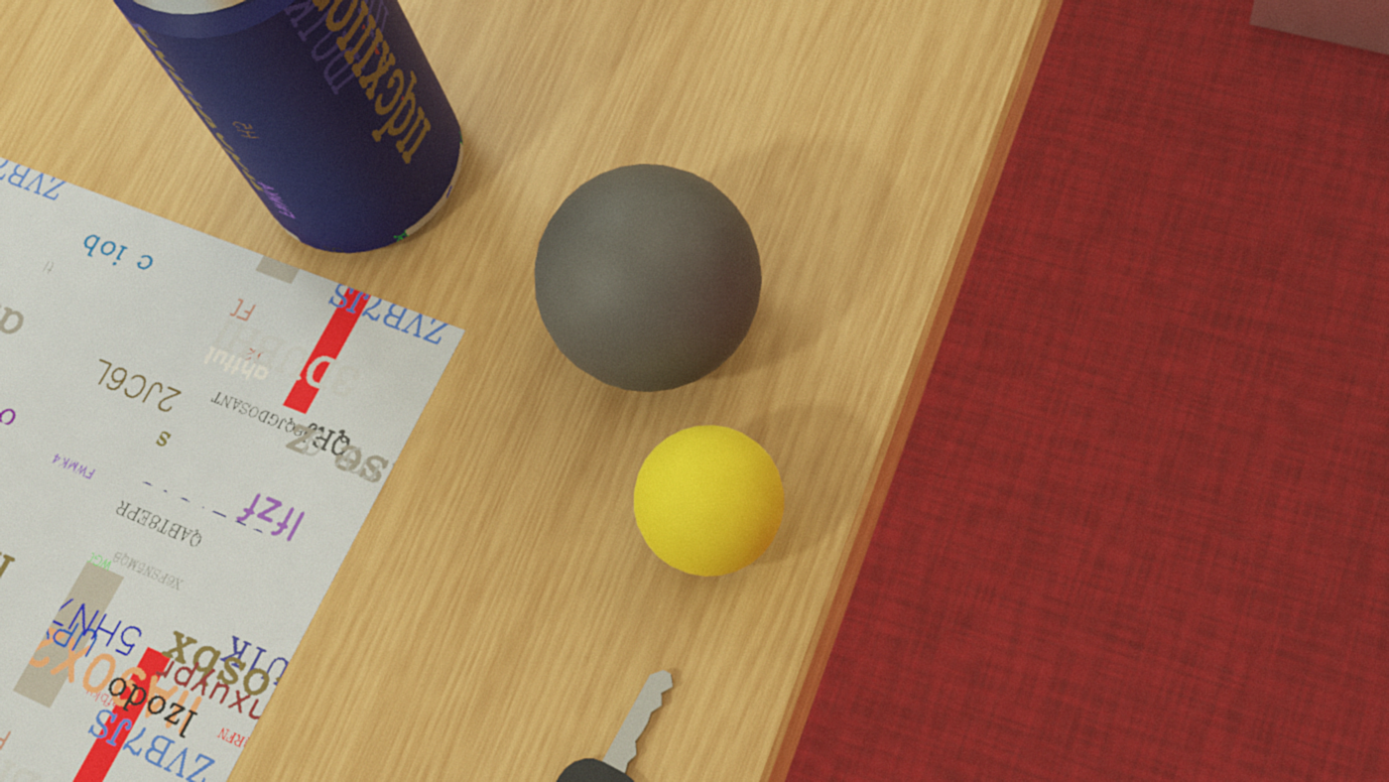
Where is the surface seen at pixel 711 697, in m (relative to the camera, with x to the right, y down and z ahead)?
(0.005, 0.087, 0.530)

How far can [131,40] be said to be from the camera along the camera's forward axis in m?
0.65

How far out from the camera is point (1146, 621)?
1.45 metres

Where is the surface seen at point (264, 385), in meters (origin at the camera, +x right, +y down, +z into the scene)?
(-0.136, -0.002, 0.591)

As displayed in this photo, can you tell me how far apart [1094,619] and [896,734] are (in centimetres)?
17.9

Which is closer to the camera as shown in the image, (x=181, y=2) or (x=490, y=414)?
(x=181, y=2)

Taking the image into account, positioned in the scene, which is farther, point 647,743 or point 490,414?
point 490,414

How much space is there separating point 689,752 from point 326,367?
17.1 cm

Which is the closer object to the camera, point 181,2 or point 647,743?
point 181,2

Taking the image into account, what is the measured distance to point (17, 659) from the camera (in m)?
0.57

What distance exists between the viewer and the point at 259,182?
0.57 m

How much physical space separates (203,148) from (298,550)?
0.15 meters

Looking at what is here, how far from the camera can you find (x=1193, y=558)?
1.46 metres

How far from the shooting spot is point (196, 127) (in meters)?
0.64

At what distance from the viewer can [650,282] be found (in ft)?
1.69

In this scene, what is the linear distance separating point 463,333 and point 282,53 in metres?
0.12

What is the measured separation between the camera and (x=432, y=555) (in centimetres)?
56.0
